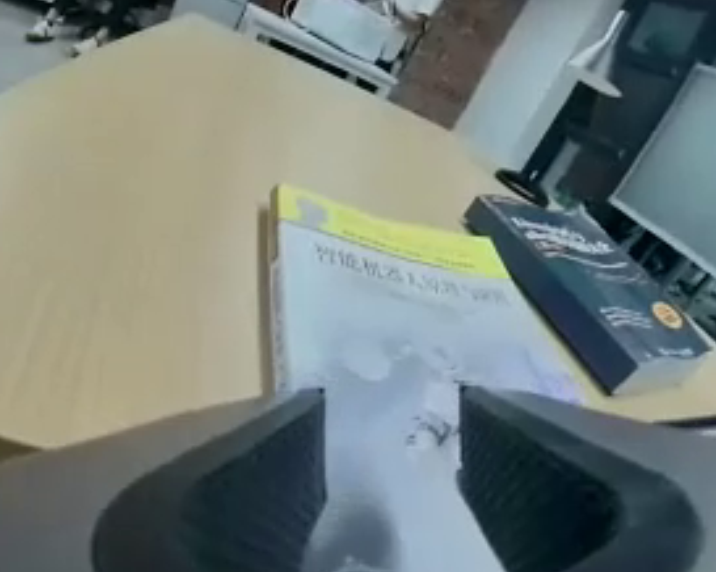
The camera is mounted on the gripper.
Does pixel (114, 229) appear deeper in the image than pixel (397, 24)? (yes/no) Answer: No.
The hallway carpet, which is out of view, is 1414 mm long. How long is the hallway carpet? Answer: The hallway carpet is 1414 mm long.
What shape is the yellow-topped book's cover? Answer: The book's cover is rectangular.
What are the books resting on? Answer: A light wooden table
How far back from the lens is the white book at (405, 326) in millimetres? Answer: 204 millimeters.
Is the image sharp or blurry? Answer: Blurry
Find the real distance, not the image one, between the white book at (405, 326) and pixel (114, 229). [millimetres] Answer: 154 millimeters.
